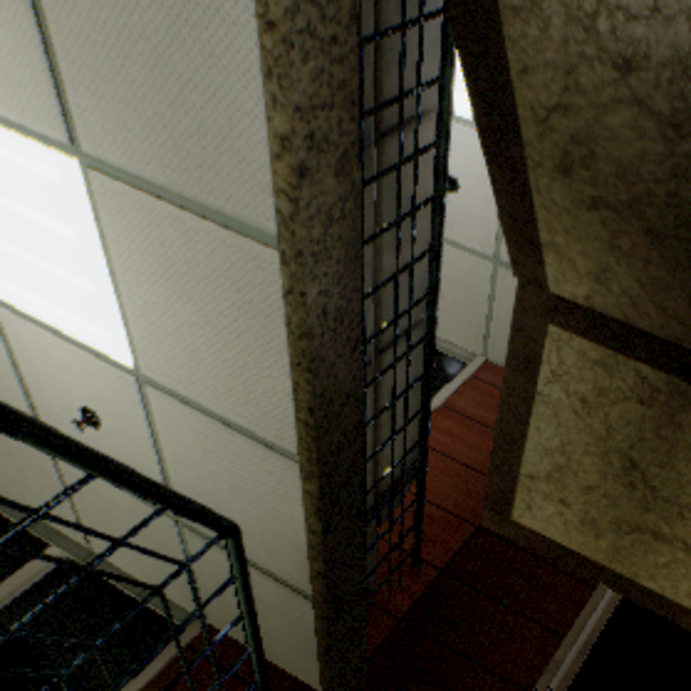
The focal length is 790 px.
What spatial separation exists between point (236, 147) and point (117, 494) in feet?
8.83

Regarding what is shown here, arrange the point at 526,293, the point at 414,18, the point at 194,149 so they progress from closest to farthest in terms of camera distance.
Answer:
the point at 194,149 → the point at 414,18 → the point at 526,293

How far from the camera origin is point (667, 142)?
111 inches

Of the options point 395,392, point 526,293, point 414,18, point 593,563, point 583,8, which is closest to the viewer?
point 583,8

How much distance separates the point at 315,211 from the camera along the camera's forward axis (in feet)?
8.65

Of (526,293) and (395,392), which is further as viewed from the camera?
(526,293)

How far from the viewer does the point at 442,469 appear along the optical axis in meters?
6.15

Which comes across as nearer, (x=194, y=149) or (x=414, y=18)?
(x=194, y=149)

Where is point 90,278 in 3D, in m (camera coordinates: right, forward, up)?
(-1.02, 3.72, 0.23)

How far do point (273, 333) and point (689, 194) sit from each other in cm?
163

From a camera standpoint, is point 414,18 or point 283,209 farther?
point 414,18

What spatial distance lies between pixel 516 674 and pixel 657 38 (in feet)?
12.1

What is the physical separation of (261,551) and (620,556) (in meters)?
2.42

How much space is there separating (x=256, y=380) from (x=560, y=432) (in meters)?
2.24

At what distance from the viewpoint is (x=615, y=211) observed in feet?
10.9

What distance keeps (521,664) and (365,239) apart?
113 inches

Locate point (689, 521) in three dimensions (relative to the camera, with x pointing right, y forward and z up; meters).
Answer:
(2.08, 4.42, -1.05)

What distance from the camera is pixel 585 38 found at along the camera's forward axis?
2687 mm

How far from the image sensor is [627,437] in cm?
445

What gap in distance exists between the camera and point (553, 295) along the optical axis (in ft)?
14.3

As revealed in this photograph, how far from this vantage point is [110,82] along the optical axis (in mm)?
2991

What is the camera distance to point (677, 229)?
316cm

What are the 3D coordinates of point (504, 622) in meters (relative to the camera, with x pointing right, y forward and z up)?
(1.05, 4.96, -1.85)
